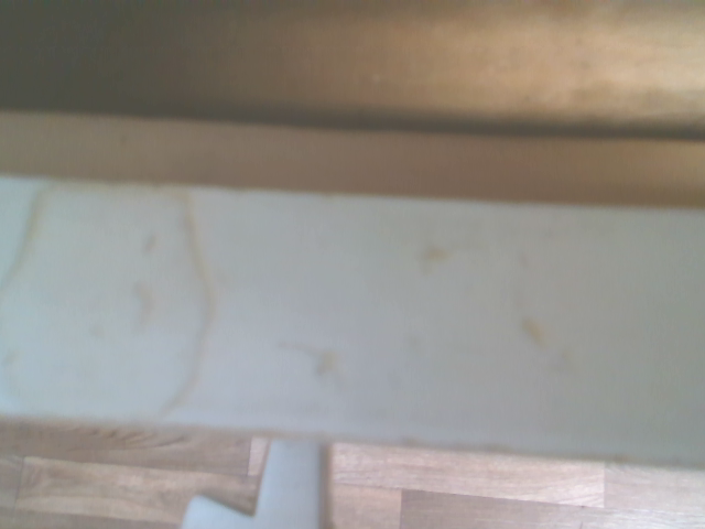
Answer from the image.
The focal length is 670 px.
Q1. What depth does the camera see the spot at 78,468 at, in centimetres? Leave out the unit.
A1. 89.8

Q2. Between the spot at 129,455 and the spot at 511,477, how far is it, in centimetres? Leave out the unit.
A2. 50.2

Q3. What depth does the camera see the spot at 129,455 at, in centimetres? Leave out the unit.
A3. 89.7

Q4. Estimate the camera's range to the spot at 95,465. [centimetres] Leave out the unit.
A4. 89.7

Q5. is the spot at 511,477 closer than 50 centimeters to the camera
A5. No

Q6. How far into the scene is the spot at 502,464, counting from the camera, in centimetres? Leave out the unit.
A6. 86.4

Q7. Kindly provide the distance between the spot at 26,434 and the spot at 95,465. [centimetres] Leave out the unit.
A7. 10.5

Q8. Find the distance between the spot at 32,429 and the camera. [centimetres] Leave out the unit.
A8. 91.1

